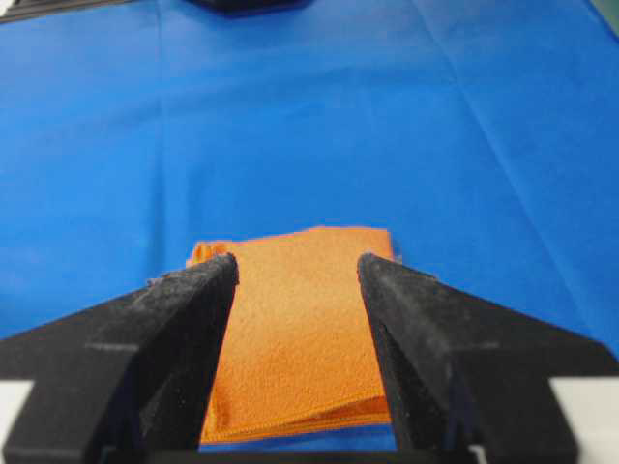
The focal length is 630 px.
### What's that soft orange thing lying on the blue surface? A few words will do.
A folded cloth, like a towel

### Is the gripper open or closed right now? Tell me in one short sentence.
The gripper is open.

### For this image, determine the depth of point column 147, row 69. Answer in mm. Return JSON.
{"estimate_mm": 644}

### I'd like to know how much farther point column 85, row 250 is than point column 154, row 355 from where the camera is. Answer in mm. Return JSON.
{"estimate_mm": 385}

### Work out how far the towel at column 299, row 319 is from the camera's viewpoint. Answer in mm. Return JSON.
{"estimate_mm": 398}

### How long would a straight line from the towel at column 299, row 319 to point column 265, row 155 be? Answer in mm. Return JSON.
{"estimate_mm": 189}

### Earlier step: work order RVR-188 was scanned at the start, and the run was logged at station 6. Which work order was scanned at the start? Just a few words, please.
Work order RVR-188

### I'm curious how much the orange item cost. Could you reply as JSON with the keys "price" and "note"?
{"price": null, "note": "The photo can't show what it cost."}

